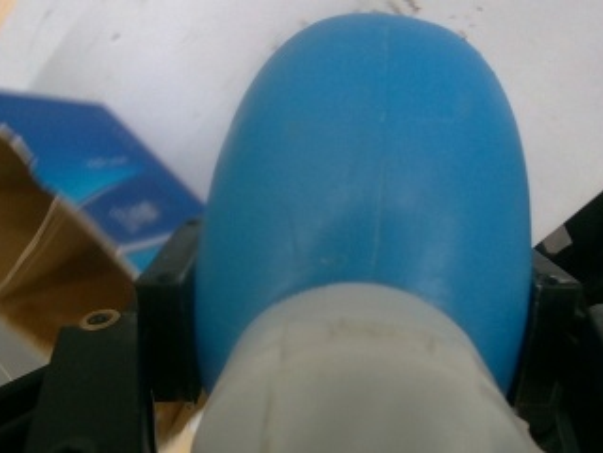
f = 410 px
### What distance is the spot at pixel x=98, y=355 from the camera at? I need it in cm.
6.3 cm

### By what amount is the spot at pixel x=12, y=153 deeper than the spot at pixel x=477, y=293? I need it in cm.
24.9 cm

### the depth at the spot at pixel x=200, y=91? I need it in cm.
37.4 cm

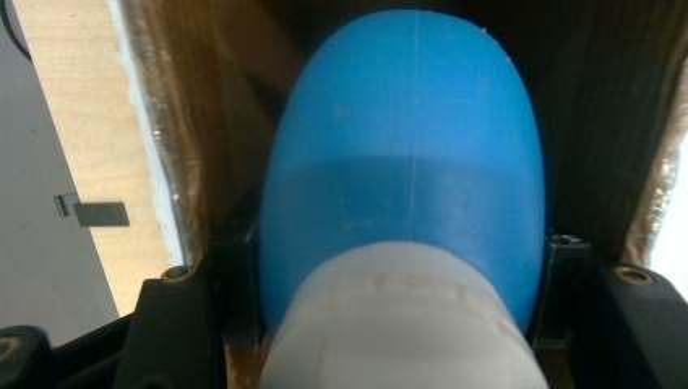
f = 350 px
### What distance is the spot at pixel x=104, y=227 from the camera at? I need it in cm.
28.1 cm

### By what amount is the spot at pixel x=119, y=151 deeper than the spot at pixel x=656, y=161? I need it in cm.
18.9 cm

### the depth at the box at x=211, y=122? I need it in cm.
8.7 cm

